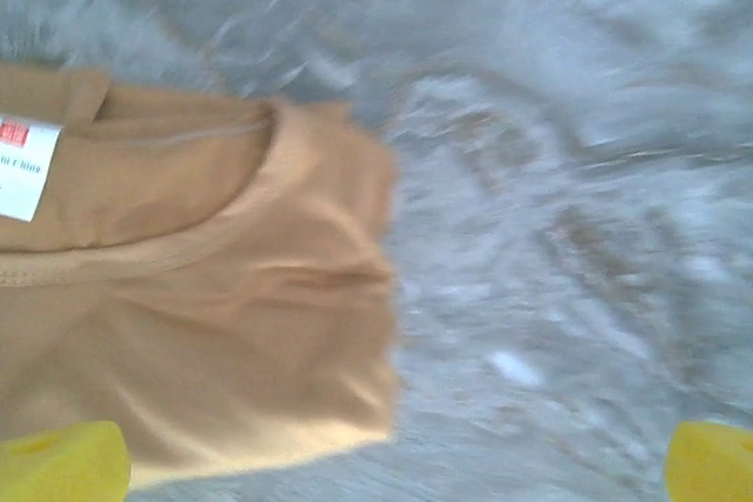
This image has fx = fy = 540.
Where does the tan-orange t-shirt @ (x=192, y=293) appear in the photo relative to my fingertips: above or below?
In the photo, the tan-orange t-shirt @ (x=192, y=293) is above the fingertips.
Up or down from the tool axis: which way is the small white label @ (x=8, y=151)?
To aim directly at the small white label @ (x=8, y=151), the end effector must shift, in its own frame, up.
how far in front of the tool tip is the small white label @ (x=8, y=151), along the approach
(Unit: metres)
Looks like 0.109 m.
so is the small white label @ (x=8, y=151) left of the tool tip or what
Yes.
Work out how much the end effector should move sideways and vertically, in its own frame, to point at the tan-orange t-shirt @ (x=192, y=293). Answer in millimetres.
Move 78 mm to the left and 34 mm down.
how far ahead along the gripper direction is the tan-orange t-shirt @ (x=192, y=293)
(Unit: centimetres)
Close to 11.2 cm.
